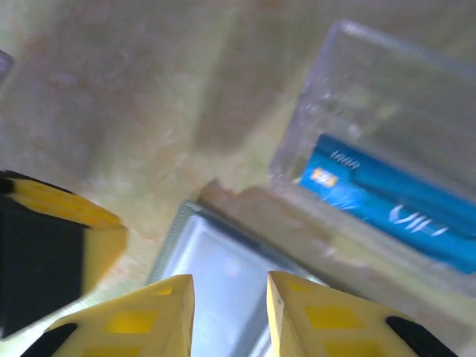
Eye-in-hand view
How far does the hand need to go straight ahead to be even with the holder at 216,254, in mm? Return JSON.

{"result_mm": 80}

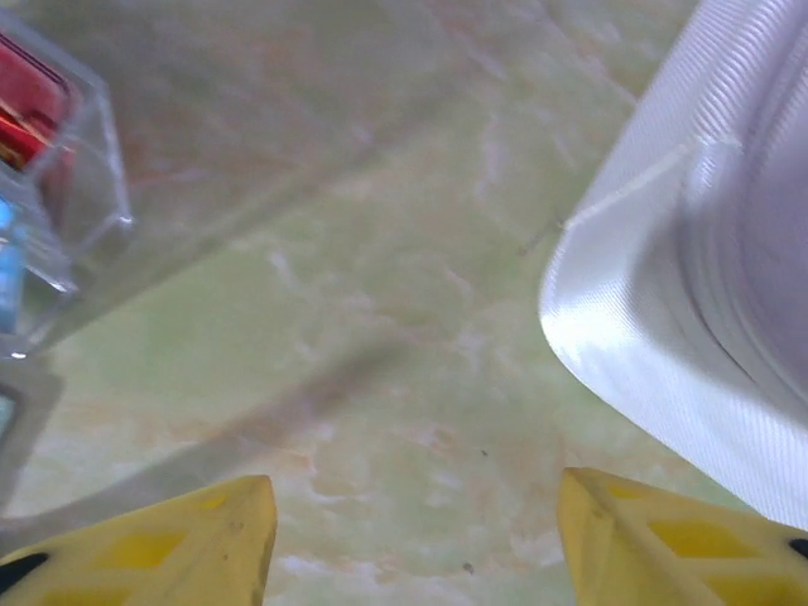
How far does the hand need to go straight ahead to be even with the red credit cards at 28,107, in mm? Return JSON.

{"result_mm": 71}

